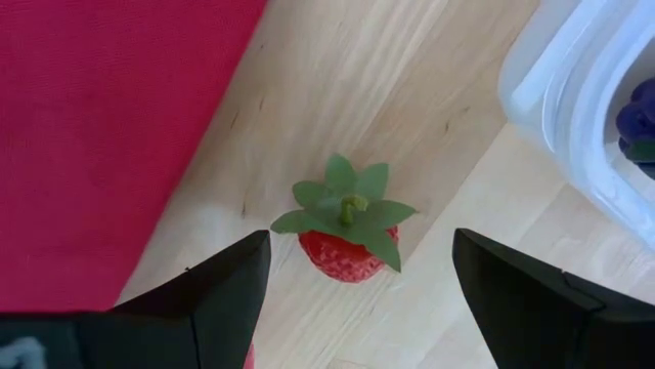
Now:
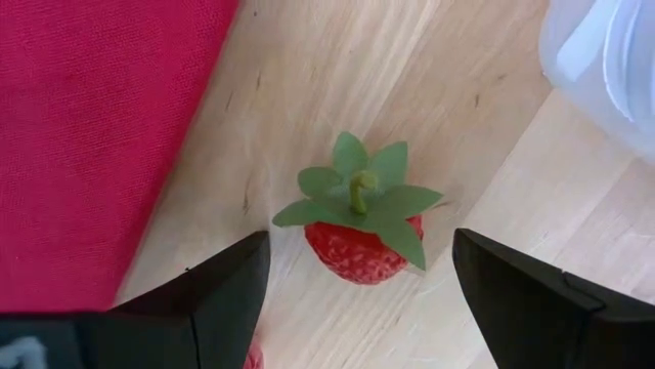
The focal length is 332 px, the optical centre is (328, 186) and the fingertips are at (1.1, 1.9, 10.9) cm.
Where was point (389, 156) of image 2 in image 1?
[373, 176]
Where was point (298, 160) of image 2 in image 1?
[292, 173]
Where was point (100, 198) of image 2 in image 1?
[112, 203]
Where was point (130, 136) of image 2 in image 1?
[143, 150]
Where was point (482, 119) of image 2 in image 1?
[449, 143]
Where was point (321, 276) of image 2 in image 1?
[308, 273]
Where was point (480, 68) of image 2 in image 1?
[449, 101]
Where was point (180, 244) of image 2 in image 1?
[183, 246]
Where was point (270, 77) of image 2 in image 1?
[272, 101]
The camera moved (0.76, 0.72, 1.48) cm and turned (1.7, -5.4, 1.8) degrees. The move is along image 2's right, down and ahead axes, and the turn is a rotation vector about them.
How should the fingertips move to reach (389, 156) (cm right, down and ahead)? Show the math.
In image 1: (373, 176)
Lens distortion: small
Without the rotation = (373, 176) rotated by (-1.7, 5.4, -1.8) degrees = (405, 184)
Parallax in y = 184 - 156 = 28 px
Pixels from centre = 184 - 186 = -2 px
Depth = (focal length · move down - pixels from centre · move ahead) / parallax = (332 · 0.72 - (-2) · 1.48) / 28 = (239.04 - (-2.96)) / 28 = 242 / 28 = 8.6 cm
Right of the camera = (x - centre x) · depth / focal length = (389 - 328) · 8.6 / 332 = 1.6 cm
Down from the camera = (y - centre y) · depth / focal length = (156 - 186) · 8.6 / 332 = -0.8 cm
Offset = (right, down, depth) - fingertips = (1.6, -0.8, 8.6) - (1.1, 1.9, 10.9) = (0.5, -2.7, -2.3) cm
Between the fingers? no
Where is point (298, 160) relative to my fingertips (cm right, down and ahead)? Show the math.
In image 1: (292, 173)
Lens distortion: small
Without the rotation = (292, 173) rotated by (-1.7, 5.4, -1.8) degrees = (323, 184)
Parallax in x = 323 - 298 = 25 px
Pixels from centre = 323 - 328 = -5 px
Depth = (focal length · move right - pixels from centre · move ahead) / parallax = (332 · 0.76 - (-5) · 1.48) / 25 = (252.32 - (-7.4)) / 25 = 259.72 / 25 = 10.4 cm
Right of the camera = (x - centre x) · depth / focal length = (298 - 328) · 10.4 / 332 = -0.9 cm
Down from the camera = (y - centre y) · depth / focal length = (160 - 186) · 10.4 / 332 = -0.8 cm
Offset = (right, down, depth) - fingertips = (-0.9, -0.8, 10.4) - (1.1, 1.9, 10.9) = (-2.0, -2.7, -0.5) cm
Between the fingers? no
